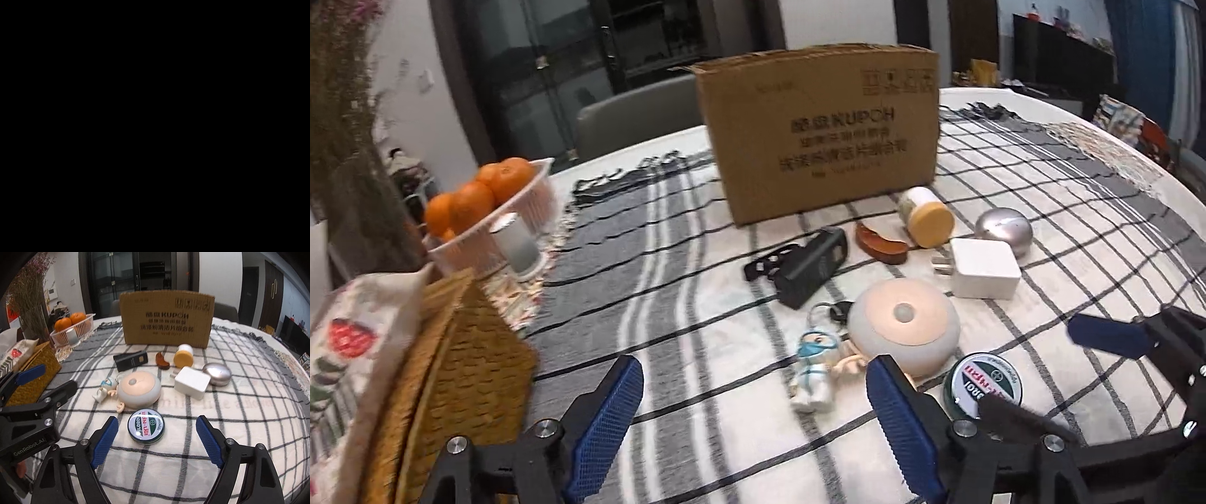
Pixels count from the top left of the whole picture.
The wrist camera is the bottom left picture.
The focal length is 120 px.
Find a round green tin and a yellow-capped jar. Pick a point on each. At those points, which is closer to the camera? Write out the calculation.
Round green tin: pixel (146, 426), depth ≈ 14.2 cm
Yellow-capped jar: pixel (183, 356), depth ≈ 22.2 cm
Depths: 14.2 < 22.2
Closer to the camera: round green tin
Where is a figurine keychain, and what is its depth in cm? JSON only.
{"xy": [105, 387], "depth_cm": 18.9}
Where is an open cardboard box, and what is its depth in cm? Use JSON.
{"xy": [167, 317], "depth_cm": 25.1}
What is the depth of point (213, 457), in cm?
7.0
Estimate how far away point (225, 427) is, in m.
0.151
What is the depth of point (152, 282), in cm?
250.7
